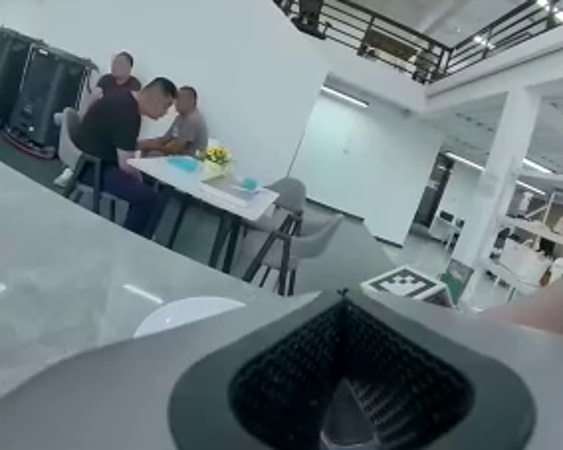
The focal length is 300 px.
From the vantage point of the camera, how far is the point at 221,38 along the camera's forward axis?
278.4 cm

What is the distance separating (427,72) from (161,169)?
4636mm

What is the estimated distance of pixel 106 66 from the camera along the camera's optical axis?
2.893m

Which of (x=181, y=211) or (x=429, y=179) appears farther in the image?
(x=429, y=179)

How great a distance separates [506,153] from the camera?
2069mm

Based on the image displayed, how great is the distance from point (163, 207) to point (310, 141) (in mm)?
4241

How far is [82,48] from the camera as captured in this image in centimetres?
286.2

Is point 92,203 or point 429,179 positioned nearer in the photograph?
point 92,203

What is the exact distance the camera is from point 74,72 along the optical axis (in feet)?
8.109

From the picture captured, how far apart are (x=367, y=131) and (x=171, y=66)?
12.283ft

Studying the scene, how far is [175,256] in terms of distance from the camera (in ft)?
2.587

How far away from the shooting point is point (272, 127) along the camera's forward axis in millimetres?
3000

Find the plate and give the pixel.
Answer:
[185, 316]

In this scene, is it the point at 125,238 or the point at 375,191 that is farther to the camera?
the point at 375,191

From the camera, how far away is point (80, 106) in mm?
2792

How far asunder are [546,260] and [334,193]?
4125 mm

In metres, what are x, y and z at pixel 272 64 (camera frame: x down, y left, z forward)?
(-1.653, 0.140, 2.834)

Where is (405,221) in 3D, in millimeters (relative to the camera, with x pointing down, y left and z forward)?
(-4, -2422, 5653)
